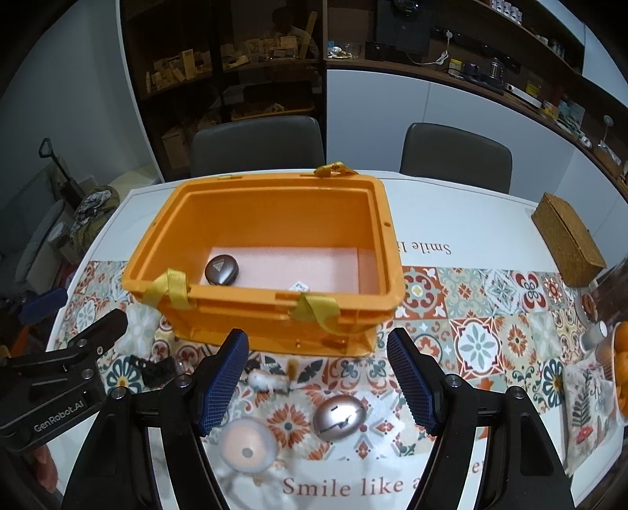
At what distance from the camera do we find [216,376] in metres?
0.079

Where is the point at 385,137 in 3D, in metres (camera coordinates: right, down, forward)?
(0.273, -0.535, 0.841)

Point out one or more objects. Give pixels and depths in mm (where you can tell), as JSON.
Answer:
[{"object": "woven box", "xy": [569, 239]}, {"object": "orange bin", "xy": [275, 314], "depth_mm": 213}, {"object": "dark oval case", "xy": [222, 269], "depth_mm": 345}, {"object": "silver oval mouse", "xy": [338, 412], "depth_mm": 235}, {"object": "small white adapter", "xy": [299, 285]}]

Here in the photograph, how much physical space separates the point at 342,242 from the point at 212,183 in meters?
0.216

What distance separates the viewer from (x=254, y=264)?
15.05 inches

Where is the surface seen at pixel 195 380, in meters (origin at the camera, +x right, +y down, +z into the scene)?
(-0.045, 0.041, 0.075)

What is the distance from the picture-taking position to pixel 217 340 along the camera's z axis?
0.300m

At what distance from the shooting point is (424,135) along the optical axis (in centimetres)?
50.4

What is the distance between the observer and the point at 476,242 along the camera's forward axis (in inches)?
16.70

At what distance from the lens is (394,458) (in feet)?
0.717

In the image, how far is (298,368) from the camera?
29.5 centimetres

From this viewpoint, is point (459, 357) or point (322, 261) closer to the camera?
point (459, 357)

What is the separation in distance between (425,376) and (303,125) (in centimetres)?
63.6

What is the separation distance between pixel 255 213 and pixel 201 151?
16.11 inches

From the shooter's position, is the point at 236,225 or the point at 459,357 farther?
the point at 236,225

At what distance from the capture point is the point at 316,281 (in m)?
0.361

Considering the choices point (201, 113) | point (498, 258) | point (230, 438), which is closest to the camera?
point (230, 438)

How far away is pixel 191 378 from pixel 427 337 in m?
0.320
